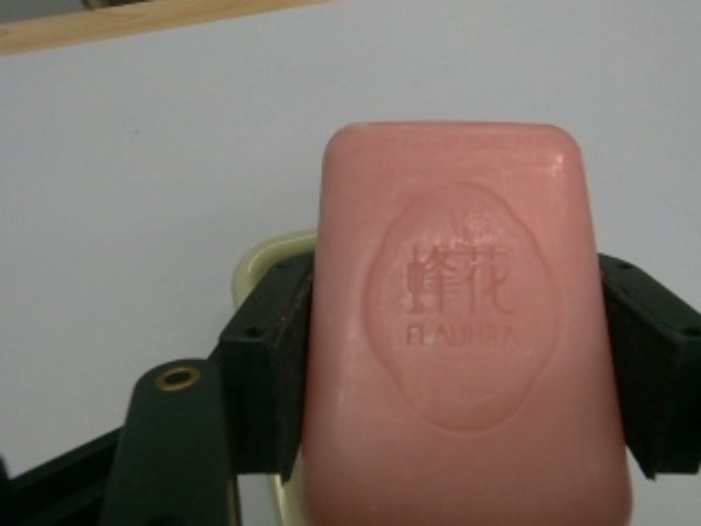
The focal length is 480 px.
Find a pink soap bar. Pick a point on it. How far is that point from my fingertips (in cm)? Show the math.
Where the fingertips would meet: pixel (440, 287), depth ≈ 11.2 cm
Pink soap bar: pixel (464, 431), depth ≈ 6.4 cm
Forward = object depth − fingertip depth = 6.4 − 11.2 = -4.8 cm
Right of the fingertips ≈ -0.1 cm
Down from the fingertips ≈ 1.6 cm
Distance = √(forward² + right² + down²) = √((-4.8)² + (-0.1)² + 1.6²) = 5.1 cm
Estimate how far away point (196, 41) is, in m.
0.300
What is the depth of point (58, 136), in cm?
25.0
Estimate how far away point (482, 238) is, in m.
0.071
